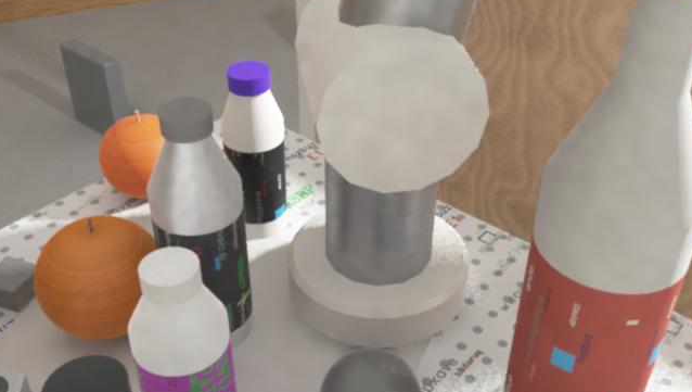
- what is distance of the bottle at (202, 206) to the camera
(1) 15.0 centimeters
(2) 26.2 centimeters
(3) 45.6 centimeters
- 3
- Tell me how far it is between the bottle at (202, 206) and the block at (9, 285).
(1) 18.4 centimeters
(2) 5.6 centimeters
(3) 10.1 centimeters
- 1
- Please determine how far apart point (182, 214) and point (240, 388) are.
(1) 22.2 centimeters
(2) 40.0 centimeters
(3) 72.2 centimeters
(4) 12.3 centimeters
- 4
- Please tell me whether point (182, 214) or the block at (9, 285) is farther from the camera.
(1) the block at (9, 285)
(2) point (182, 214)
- 1
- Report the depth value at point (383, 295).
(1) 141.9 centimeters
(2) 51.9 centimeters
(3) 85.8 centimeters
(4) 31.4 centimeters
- 2
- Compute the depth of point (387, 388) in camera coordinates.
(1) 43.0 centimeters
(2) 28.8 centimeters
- 1
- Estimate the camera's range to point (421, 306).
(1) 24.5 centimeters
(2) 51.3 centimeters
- 2
